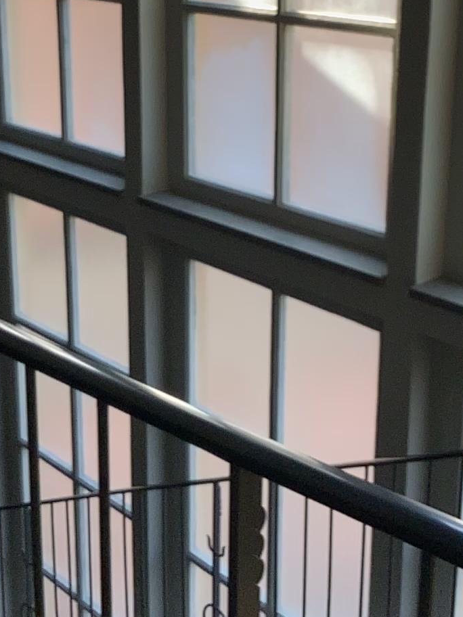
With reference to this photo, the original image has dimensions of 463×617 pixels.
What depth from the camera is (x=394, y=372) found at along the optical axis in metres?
4.30

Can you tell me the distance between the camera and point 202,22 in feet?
16.0

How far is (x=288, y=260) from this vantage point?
4.66 metres

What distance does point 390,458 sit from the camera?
14.8ft

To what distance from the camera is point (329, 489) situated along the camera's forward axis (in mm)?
1091

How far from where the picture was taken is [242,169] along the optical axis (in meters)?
4.95

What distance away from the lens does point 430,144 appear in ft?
12.8

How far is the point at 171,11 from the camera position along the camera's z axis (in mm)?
4835

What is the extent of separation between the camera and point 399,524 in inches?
41.1
